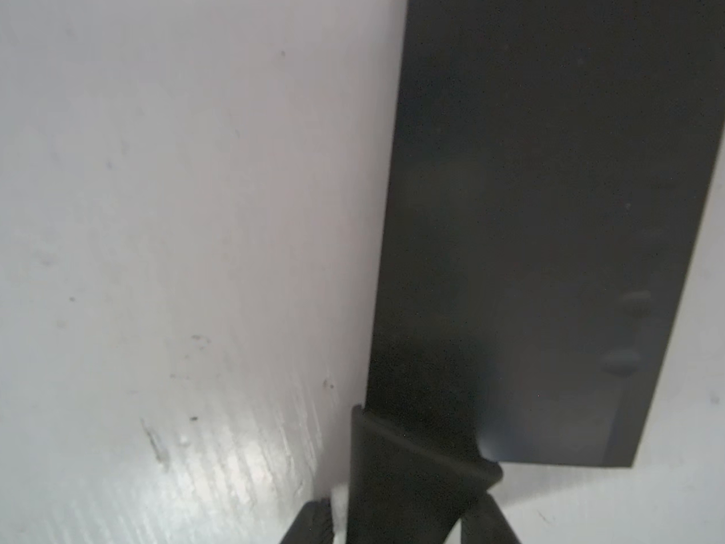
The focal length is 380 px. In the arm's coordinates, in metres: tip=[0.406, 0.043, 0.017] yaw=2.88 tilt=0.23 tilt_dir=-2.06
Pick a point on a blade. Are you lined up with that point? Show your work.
Blade: at (574, 39)
Spot straight below the gripper: (371, 506)
Error right in the picture ≈ 0.036 m
Error up in the picture ≈ 0.098 m
Picture right, in the arm's axes = (cos(yaw), sin(yaw)) = (cos(2.88), sin(2.88)) = (-0.966, 0.259)
Picture up, in the arm's axes = (-sin(yaw), cos(yaw)) = (-0.259, -0.966)
Move = error right * picture right + error up * picture up = 0.036 * (-0.966, 0.259) + 0.098 * (-0.259, -0.966) = (-0.060, -0.085) m
Goal = tip + move = (0.406, 0.043) + (-0.060, -0.085) = (0.346, -0.042) m
Length of the move = sqrt((-0.060)^2 + (-0.085)^2) = 0.104 m
Lined up (within 0.02 m)? 0.104 >= 0.02, so no
